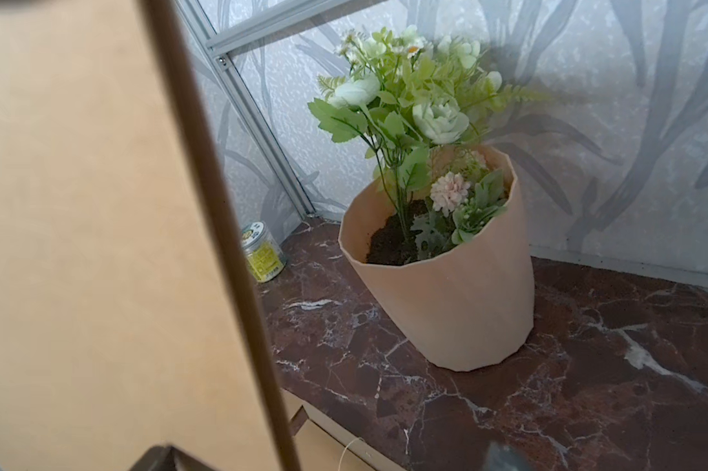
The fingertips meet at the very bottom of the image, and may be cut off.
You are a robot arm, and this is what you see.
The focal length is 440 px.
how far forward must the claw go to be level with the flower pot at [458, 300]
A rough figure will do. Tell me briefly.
It's 28 cm.
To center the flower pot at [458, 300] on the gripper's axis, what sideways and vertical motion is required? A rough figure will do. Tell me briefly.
Go 13 cm right and 17 cm down.
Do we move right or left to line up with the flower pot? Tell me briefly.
It's right for the flower pot.
